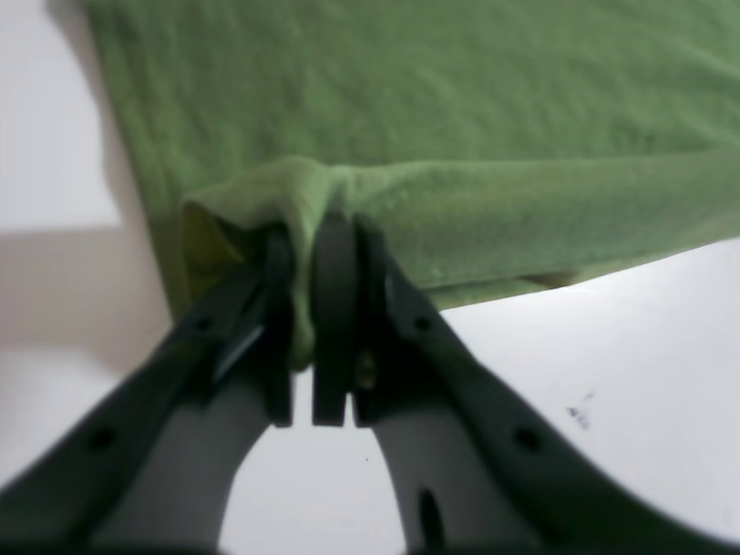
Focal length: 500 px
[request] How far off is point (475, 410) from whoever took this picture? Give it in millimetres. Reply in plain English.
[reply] From where the picture was taken, point (475, 410) is about 69 millimetres away.
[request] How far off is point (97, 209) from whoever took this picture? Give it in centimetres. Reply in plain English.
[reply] Point (97, 209) appears at a camera distance of 15.2 centimetres.
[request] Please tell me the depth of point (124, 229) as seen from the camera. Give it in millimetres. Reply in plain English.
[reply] In camera coordinates, point (124, 229) has a depth of 155 millimetres.
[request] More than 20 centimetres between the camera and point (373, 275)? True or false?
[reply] false
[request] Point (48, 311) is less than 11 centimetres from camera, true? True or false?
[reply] false
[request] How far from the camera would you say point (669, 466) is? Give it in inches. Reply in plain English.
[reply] From the viewpoint of this photo, point (669, 466) is 10.2 inches away.
